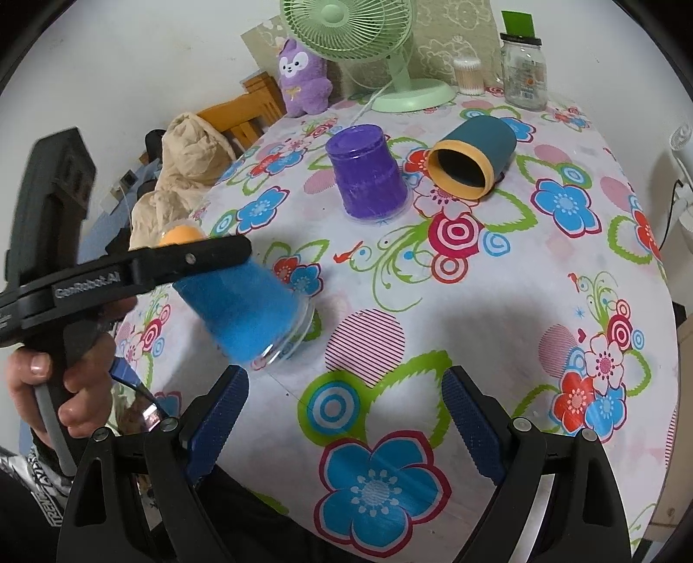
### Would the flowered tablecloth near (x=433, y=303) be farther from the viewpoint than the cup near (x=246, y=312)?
Yep.

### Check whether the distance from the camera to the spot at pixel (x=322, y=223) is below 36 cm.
Yep.

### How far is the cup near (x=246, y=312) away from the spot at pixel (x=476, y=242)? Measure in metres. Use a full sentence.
Measured in 3D, the distance from the cup near (x=246, y=312) to the spot at pixel (x=476, y=242) is 0.184 m.

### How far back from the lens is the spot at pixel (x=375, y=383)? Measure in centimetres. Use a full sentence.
The spot at pixel (x=375, y=383) is at a depth of 17.4 cm.

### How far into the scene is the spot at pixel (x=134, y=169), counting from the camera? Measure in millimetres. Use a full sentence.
From where the picture was taken, the spot at pixel (x=134, y=169) is about 985 mm away.

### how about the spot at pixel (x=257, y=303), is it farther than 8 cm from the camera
Yep.

